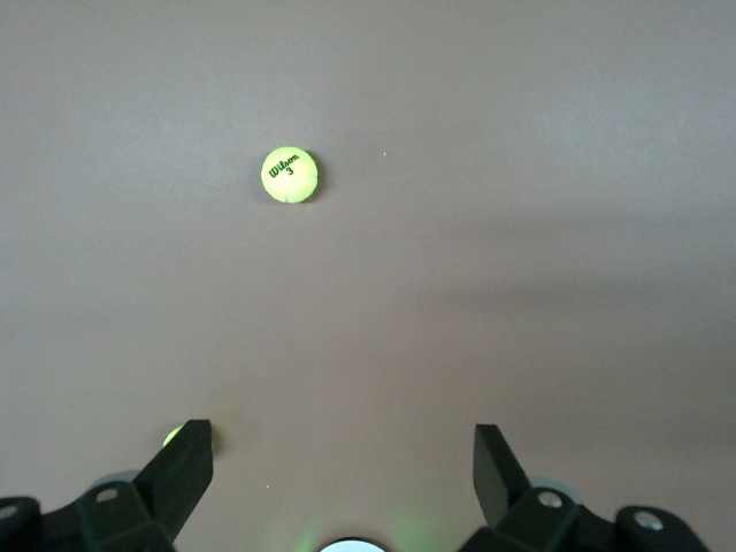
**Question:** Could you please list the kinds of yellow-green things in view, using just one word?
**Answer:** Balls

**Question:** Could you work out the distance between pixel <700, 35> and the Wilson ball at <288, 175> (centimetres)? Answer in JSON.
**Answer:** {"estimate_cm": 53}

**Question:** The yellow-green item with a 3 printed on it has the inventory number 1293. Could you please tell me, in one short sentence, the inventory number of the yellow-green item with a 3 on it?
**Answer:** Its inventory number is 1293.

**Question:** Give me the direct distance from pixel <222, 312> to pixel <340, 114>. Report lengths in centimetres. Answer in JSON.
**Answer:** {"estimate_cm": 31}

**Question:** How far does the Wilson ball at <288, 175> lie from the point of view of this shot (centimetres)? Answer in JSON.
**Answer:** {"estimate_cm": 52}

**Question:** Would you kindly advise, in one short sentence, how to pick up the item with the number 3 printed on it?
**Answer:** Please grip it gently around its sides so that it doesn't roll away.

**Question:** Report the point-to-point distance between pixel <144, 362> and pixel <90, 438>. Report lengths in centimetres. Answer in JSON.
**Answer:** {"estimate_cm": 16}

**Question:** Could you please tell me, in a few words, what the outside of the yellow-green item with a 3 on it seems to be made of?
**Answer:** Fuzzy felt

